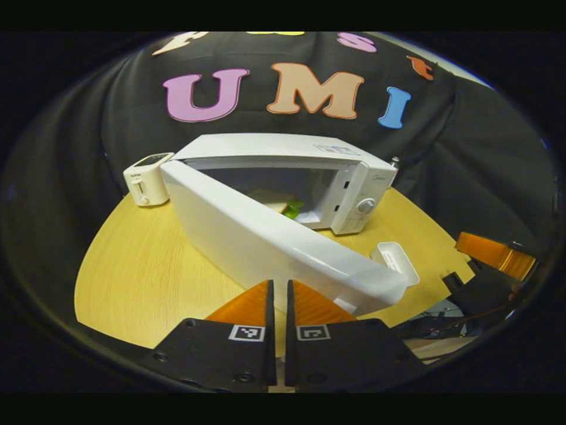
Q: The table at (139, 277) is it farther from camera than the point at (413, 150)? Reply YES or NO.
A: NO
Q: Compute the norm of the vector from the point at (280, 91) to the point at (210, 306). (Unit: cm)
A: about 68.0 centimeters
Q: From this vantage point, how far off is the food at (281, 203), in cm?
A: about 40.6 centimeters
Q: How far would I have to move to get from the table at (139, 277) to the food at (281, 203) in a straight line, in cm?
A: about 36.5 centimeters
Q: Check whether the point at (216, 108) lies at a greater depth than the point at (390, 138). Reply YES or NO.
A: NO
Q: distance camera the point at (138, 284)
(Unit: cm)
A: about 27.2 centimeters
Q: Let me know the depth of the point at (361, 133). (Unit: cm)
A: about 65.1 centimeters
